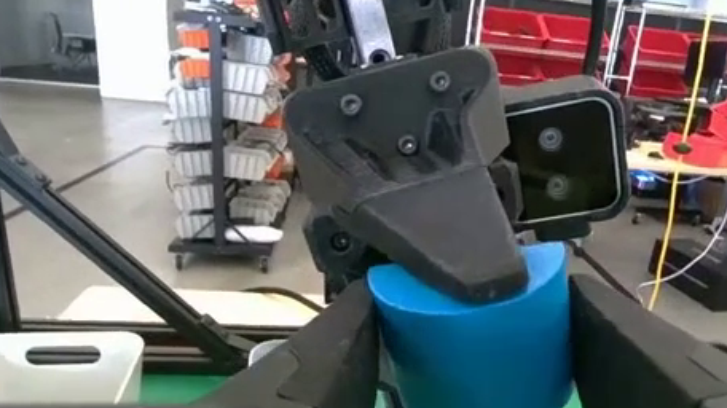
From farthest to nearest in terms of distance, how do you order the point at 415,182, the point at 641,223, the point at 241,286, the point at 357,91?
the point at 641,223 > the point at 241,286 > the point at 357,91 > the point at 415,182

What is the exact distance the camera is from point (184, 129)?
8.304 feet

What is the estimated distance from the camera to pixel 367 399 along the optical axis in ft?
0.293

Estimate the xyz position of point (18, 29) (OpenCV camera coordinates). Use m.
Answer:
(-3.187, -1.622, 5.112)

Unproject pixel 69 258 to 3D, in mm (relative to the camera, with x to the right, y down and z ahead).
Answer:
(-1350, 255, 2507)

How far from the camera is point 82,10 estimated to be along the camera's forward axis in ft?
16.574

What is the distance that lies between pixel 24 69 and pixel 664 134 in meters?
5.550

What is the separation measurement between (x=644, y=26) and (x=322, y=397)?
4965 millimetres

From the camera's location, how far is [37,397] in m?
0.463

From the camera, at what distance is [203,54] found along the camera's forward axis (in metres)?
2.453

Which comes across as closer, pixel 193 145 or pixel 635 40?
pixel 193 145

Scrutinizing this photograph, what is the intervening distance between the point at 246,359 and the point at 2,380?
199 mm

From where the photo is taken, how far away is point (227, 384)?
6.5 cm

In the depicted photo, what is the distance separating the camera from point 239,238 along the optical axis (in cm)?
270.5

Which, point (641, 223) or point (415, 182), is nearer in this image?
point (415, 182)

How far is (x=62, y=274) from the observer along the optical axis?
2.354 metres

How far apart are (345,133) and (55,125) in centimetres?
542.5

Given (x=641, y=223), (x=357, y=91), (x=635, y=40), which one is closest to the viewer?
(x=357, y=91)

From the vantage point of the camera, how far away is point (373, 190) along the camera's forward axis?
0.382ft

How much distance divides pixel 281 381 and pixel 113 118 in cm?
569.3

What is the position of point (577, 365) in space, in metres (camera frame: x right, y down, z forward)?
(0.039, 0.029, 0.089)
